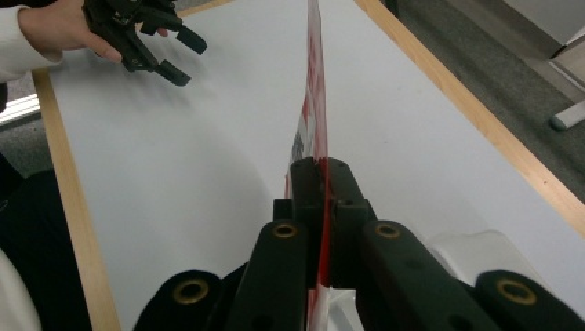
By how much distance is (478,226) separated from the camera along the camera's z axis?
0.363m

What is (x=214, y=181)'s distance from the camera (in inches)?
14.70

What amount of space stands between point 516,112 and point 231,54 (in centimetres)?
127.9

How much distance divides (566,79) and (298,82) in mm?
1505

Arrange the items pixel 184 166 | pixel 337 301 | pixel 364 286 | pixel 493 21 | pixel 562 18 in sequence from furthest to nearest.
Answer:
1. pixel 493 21
2. pixel 562 18
3. pixel 184 166
4. pixel 337 301
5. pixel 364 286

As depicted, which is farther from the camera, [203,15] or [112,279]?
[203,15]

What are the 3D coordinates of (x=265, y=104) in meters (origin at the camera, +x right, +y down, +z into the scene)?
(-0.037, -0.087, 0.426)

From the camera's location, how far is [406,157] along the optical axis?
0.398 m

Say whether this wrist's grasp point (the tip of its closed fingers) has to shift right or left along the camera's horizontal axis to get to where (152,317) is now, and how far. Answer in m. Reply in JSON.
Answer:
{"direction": "left", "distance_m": 0.032}

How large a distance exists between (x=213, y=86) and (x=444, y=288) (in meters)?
0.429

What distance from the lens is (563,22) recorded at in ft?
4.211

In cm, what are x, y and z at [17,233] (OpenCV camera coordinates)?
(-39.3, 9.8, 42.7)

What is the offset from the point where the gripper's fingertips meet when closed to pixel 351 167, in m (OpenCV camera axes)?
(0.068, -0.003, 0.277)

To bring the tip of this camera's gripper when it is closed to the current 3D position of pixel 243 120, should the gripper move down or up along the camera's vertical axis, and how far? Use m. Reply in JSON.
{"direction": "up", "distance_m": 0.068}

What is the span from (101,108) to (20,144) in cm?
100.3

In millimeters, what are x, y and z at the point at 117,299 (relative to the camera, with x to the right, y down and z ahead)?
(-183, 142, 313)

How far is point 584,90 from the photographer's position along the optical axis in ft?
4.217

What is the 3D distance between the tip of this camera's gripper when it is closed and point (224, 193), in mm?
272

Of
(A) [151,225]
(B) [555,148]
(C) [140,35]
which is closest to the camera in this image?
(A) [151,225]

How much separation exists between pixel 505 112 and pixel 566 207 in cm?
102.9

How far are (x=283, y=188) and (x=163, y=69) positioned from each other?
0.210 m

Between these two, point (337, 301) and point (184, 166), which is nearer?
point (337, 301)

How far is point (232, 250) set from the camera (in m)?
0.339

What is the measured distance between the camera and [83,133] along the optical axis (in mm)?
392

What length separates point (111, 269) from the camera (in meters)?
0.325

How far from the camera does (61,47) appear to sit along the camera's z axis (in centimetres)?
38.6

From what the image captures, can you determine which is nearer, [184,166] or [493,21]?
[184,166]
